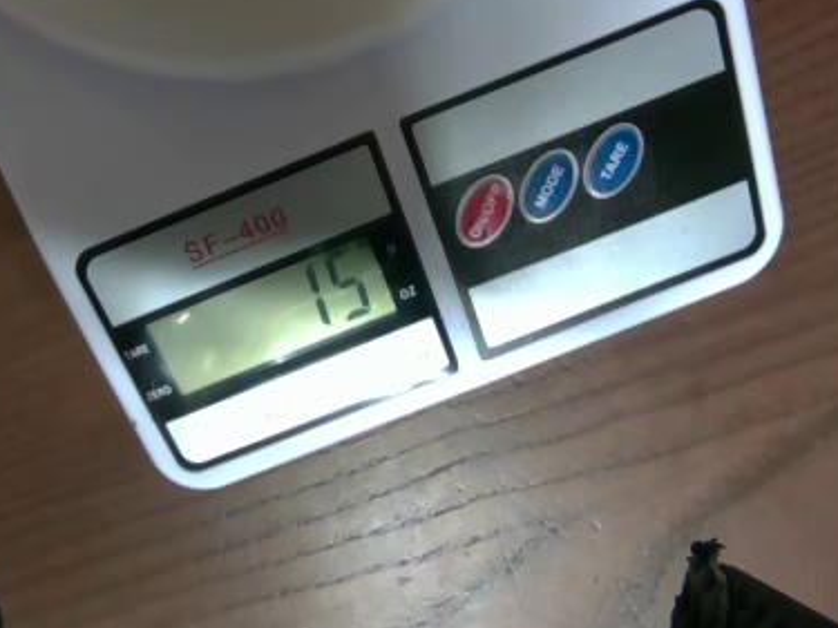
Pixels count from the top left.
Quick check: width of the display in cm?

About 1.8 centimetres.

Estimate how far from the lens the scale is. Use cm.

About 15.2 centimetres.

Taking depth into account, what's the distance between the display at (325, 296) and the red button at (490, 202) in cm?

About 4.0 centimetres.

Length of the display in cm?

About 5.1 centimetres.

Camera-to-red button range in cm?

About 15.3 centimetres.

